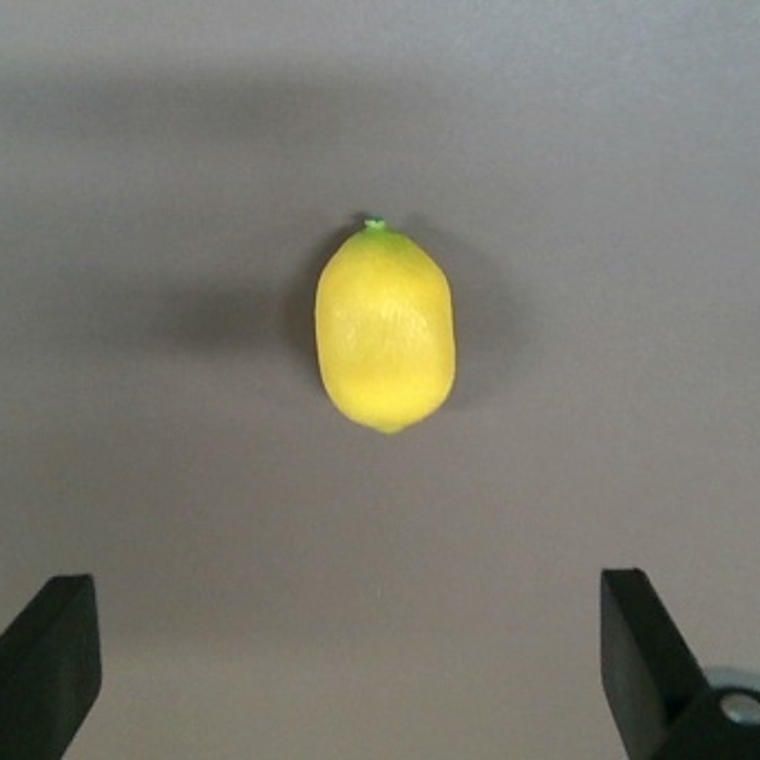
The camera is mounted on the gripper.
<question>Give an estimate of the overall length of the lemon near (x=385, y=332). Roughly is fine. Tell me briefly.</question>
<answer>I'd guess 0.09 m.</answer>
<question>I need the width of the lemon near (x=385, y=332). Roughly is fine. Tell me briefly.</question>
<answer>I'd estimate 0.06 m.</answer>
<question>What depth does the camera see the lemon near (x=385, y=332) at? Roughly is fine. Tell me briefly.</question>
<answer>0.35 m, roughly.</answer>
